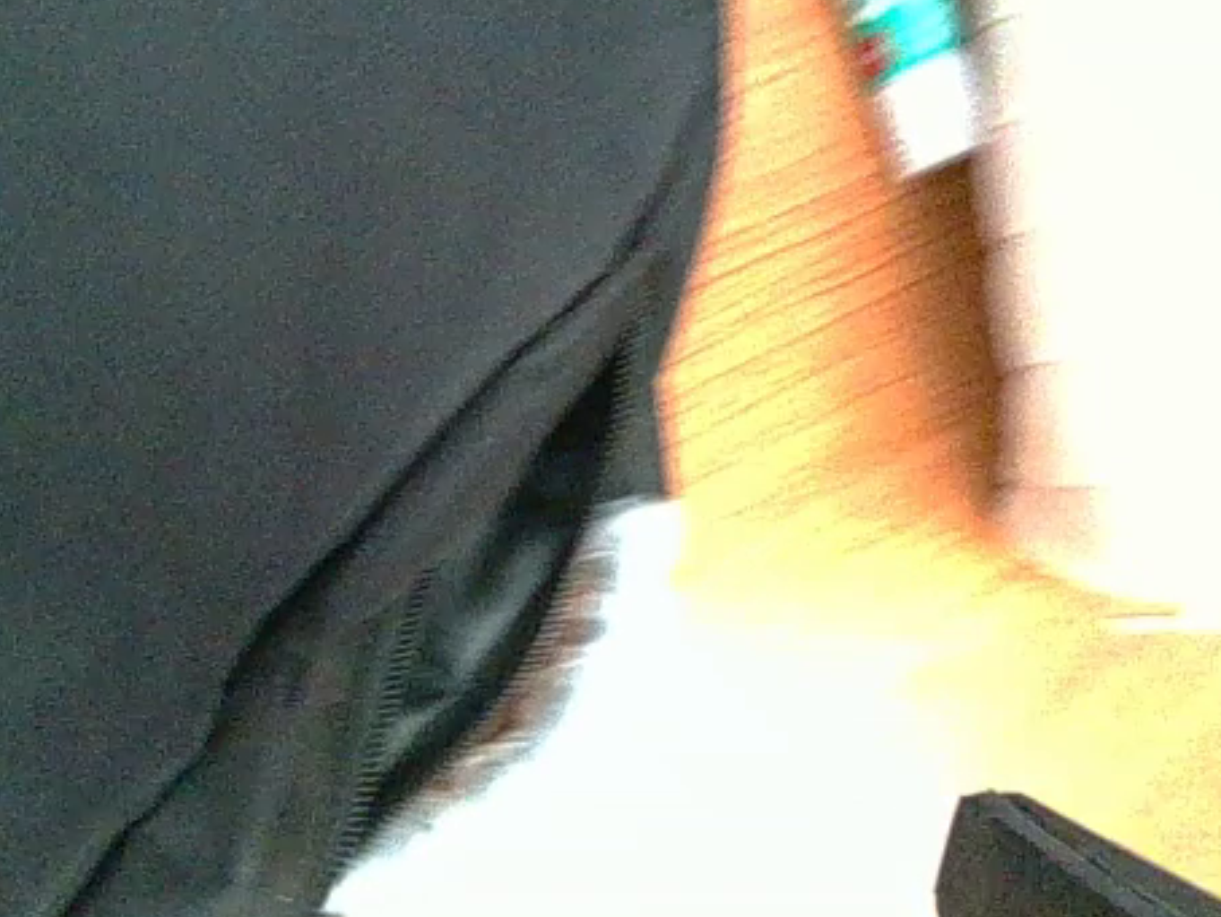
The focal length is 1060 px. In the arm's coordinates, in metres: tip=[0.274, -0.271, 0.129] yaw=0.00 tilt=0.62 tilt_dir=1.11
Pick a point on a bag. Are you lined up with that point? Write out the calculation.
Bag: pixel (157, 232)
Going straight down, the gripper lands at: (332, 757)
Error right in the image ≈ -0.028 m
Error up in the image ≈ 0.078 m
Image right, in the arm's axes = (cos(yaw), sin(yaw)) = (cos(0.00), sin(0.00)) = (1.000, 0.000)
Image up, in the arm's axes = (-sin(yaw), cos(yaw)) = (0.000, 1.000)
Move = error right * image right + error up * image up = -0.028 * (1.000, 0.000) + 0.078 * (0.000, 1.000) = (-0.028, 0.078) m
Goal = tip + move = (0.274, -0.271) + (-0.028, 0.078) = (0.246, -0.193) m
Distance to move = sqrt((-0.028)^2 + 0.078^2) = 0.083 m
Lined up (within 0.02 m)? 0.083 >= 0.02, so no
